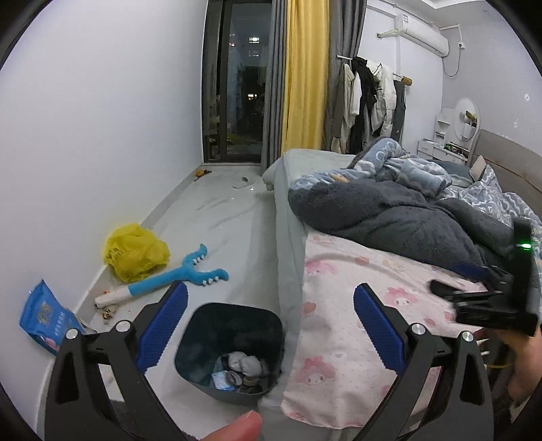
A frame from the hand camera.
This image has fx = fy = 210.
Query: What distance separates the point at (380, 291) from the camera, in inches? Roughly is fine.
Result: That's 12 inches.
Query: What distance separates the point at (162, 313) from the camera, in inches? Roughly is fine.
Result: That's 3 inches.
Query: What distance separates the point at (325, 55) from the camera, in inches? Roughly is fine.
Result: That's 58 inches.
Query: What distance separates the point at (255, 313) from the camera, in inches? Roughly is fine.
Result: That's 19 inches.
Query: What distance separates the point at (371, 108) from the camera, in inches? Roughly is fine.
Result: That's 65 inches.
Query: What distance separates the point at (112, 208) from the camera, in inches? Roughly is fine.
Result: That's 33 inches.
